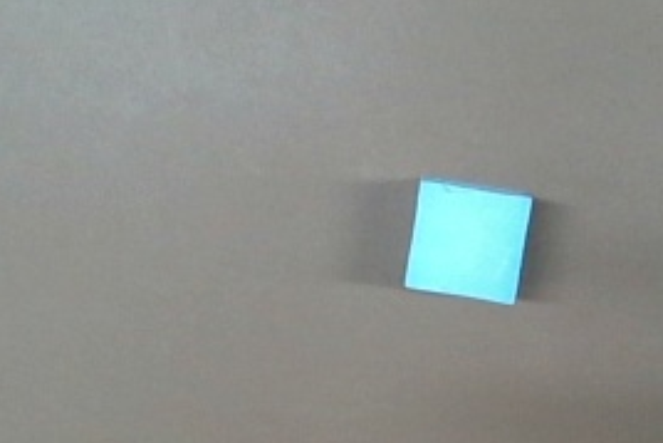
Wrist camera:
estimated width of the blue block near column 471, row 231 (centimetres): 5.9
